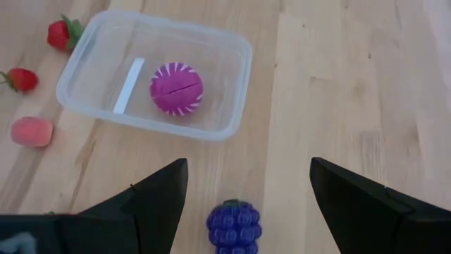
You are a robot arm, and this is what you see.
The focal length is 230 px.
If this photo were printed as a transparency, would the small pink fruit at (32, 129) appear on the right or left when viewed face-down? right
To drag the small pink fruit at (32, 129) away from the centre of the photo, which way should it be pulled, right or left? left
